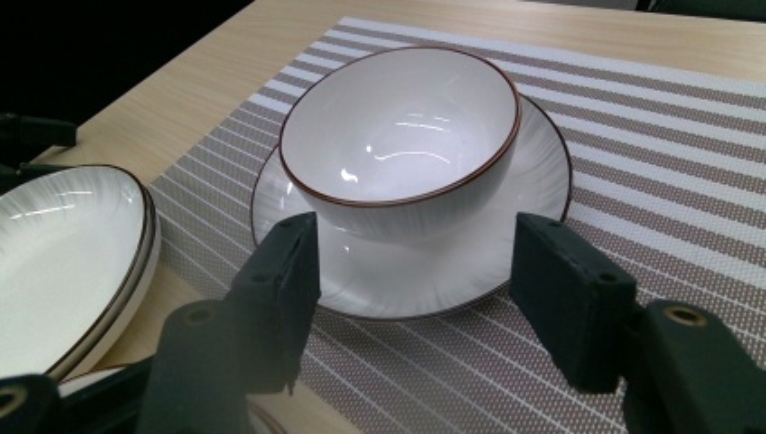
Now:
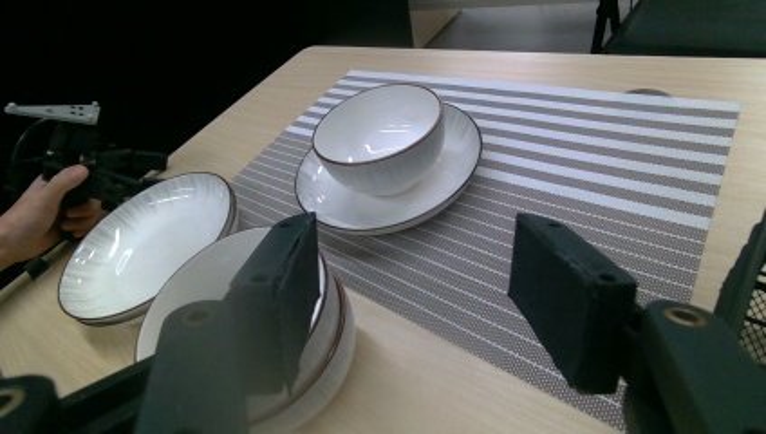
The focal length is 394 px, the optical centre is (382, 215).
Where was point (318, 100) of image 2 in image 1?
[298, 58]
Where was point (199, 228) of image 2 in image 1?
[101, 256]
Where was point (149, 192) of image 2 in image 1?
[26, 190]
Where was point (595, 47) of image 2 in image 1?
[641, 6]
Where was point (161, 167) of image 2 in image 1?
[68, 141]
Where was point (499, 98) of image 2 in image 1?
[572, 77]
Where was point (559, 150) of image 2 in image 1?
[687, 177]
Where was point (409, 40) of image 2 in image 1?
out of view
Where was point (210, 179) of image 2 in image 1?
[121, 178]
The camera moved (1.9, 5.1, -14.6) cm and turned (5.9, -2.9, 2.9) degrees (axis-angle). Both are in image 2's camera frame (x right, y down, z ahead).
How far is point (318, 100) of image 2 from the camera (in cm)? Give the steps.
Match in image 1: (298, 58)
Lens distortion: small
Corrected for the turn = (298, 58) rotated by (-5.9, 2.9, -2.9) degrees = (315, 108)
Disparity in y = 108 - 100 = 8 px, too small to triangulate
Estimated depth ≈ 55.6 cm
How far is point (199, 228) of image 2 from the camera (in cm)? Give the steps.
Match in image 1: (101, 256)
Lens distortion: small
Corrected for the turn = (101, 256) rotated by (-5.9, 2.9, -2.9) degrees = (129, 309)
Disparity in y = 309 - 228 = 81 px
Pixels from centre = 309 - 215 = 94 px
Depth = (focal length · move down - pixels from centre · move ahead) / disparity = (394 · 5.1 - 94 · (-14.6)) / 81 = (2009.4 - (-1372.4)) / 81 = 3381.8 / 81 = 41.8 cm
